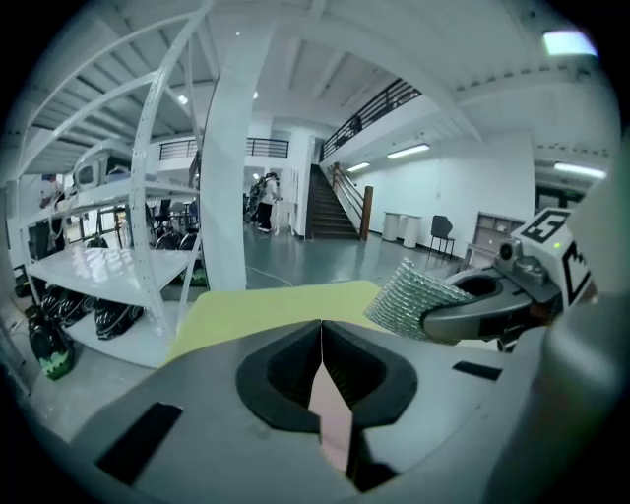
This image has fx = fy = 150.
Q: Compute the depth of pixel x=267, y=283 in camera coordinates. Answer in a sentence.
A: The camera sees pixel x=267, y=283 at a depth of 1.27m.
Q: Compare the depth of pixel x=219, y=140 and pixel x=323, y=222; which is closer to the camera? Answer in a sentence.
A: Of pixel x=219, y=140 and pixel x=323, y=222, the lower depth value goes to pixel x=219, y=140.
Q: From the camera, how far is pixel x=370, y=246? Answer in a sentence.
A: In camera coordinates, pixel x=370, y=246 has a depth of 2.95m.
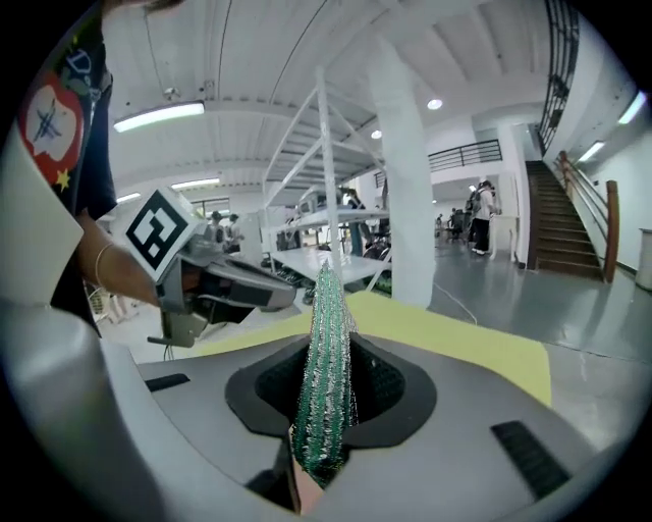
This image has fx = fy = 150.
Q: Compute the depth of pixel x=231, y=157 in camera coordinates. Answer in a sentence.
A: The camera sees pixel x=231, y=157 at a depth of 2.77m.
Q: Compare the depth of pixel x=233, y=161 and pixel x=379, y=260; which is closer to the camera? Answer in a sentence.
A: Of pixel x=233, y=161 and pixel x=379, y=260, the lower depth value goes to pixel x=379, y=260.
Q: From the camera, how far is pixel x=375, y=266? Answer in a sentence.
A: In camera coordinates, pixel x=375, y=266 has a depth of 1.17m.
